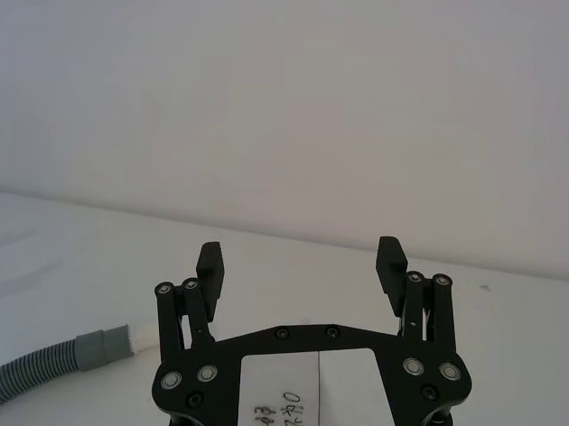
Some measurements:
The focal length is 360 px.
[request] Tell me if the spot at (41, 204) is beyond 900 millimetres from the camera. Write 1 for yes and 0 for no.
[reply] 0
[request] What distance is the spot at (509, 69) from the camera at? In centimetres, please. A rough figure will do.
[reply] The camera is 32 centimetres from the spot at (509, 69).
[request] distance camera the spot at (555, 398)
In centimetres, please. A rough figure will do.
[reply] It's roughly 28 centimetres from the lens.
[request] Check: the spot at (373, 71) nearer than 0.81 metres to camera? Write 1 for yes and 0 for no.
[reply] 1
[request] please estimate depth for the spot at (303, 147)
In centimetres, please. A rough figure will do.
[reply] About 40 centimetres.
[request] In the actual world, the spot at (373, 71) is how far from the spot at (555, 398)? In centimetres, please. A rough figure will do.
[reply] Approximately 32 centimetres.
